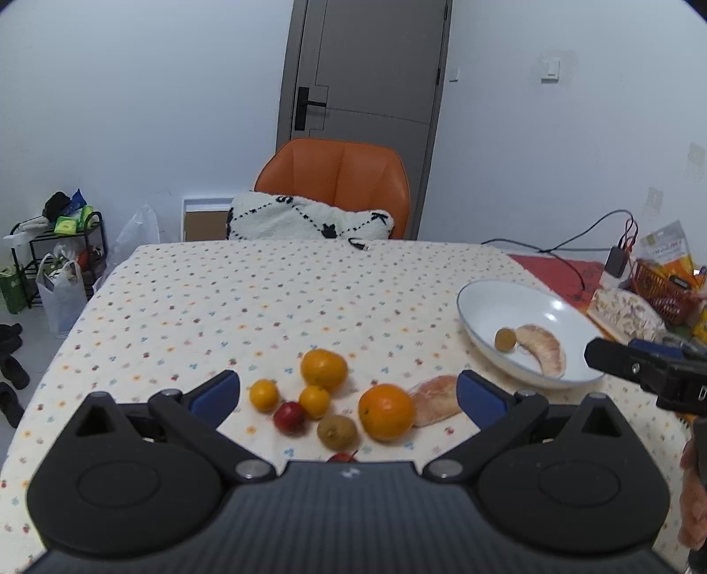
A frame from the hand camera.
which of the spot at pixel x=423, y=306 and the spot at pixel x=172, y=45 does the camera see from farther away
the spot at pixel x=172, y=45
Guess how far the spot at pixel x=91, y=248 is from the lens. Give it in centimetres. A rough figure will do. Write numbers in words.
one hundred thirty-four centimetres
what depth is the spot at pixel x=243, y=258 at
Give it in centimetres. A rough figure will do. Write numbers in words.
forty-seven centimetres
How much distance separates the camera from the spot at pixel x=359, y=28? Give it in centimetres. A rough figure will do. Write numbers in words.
one hundred twenty-nine centimetres
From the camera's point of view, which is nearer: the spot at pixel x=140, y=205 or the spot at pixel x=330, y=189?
the spot at pixel x=330, y=189
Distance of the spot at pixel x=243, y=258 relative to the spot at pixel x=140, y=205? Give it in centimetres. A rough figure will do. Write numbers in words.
one hundred forty-four centimetres
